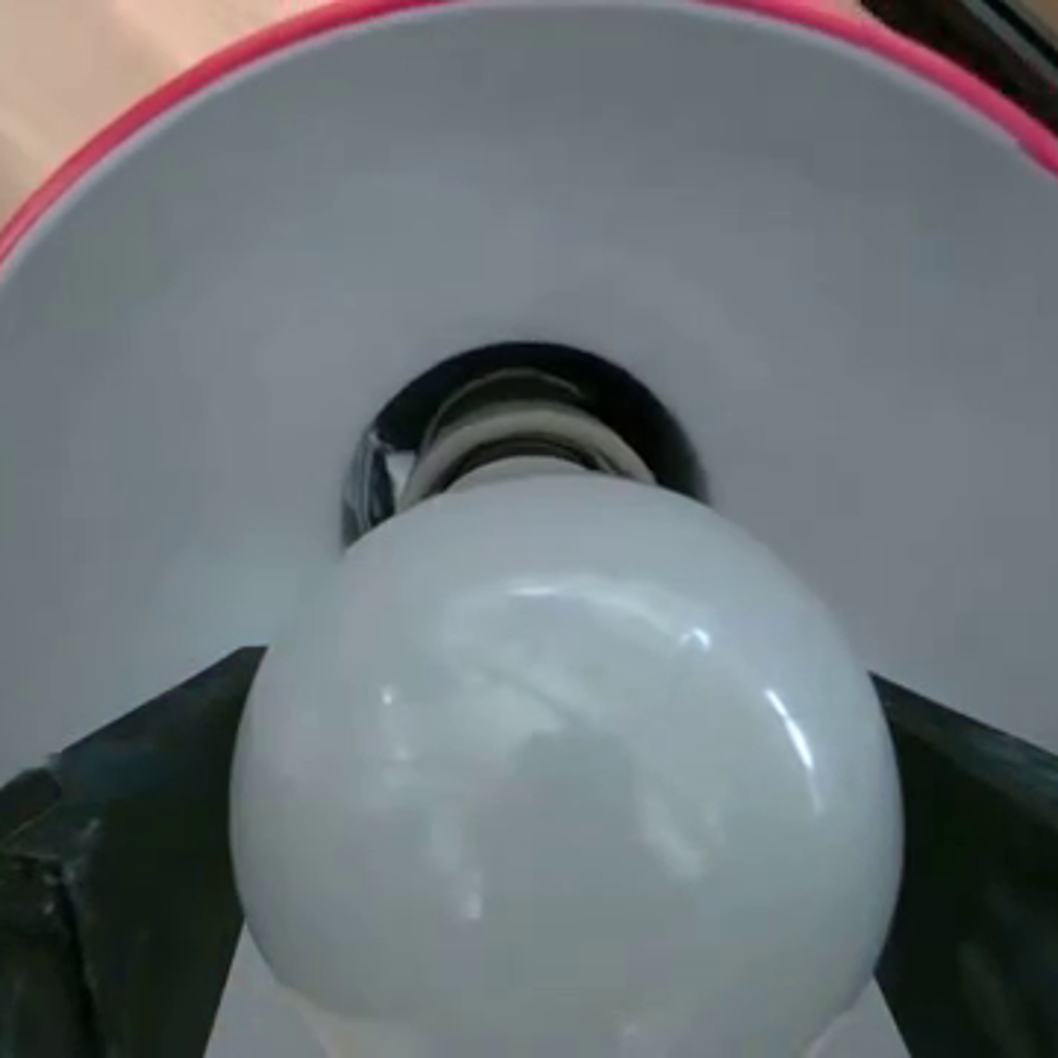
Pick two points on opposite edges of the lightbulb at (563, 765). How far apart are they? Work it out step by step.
True size: about 5.5 cm
Edges: (236, 765), (891, 765)
Apparent size = 891 - 236 = 655 px
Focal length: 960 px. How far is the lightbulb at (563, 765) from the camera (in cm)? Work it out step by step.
Depth = focal length * true size / apparent size = 960 * 5.5 / 655 = 8.1 cm
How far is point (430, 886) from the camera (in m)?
0.074
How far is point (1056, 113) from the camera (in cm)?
27.9
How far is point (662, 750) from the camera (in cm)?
7.4
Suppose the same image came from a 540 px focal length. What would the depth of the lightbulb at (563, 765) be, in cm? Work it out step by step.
Depth = focal length * true size / apparent size = 540 * 5.5 / 655 = 4.5 cm
